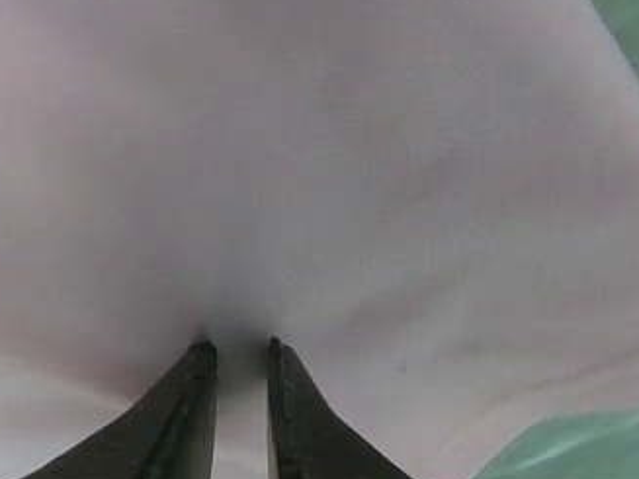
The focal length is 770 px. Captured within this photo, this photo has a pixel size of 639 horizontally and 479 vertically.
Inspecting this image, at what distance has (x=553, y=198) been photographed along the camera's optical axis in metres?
0.152

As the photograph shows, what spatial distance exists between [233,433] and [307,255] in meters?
0.054

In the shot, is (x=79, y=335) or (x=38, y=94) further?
(x=79, y=335)

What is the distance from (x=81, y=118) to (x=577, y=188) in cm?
9.4

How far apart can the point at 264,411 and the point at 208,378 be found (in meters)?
0.045

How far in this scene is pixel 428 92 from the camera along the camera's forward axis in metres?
0.129

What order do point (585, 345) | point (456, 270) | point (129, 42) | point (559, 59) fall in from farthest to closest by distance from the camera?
point (585, 345), point (456, 270), point (559, 59), point (129, 42)

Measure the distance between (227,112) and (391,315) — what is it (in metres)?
0.064

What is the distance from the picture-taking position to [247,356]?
162mm

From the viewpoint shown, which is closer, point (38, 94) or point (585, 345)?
point (38, 94)

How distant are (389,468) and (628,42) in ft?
0.282

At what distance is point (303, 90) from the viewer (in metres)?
0.123

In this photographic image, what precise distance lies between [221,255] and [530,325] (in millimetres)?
78

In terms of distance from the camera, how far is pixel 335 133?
0.131 m

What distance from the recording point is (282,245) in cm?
14.4

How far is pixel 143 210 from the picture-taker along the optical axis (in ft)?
0.426

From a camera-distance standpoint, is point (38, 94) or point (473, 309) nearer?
point (38, 94)

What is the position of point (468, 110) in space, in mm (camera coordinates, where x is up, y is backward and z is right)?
(22, -133, 25)

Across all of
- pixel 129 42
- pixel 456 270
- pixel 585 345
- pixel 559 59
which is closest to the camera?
pixel 129 42

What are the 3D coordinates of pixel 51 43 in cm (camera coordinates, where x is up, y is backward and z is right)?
(2.7, -10.6, -3.8)

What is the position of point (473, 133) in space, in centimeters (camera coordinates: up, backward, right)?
(1.8, -13.7, 2.7)

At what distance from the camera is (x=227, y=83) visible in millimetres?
118

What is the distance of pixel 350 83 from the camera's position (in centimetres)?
12.4
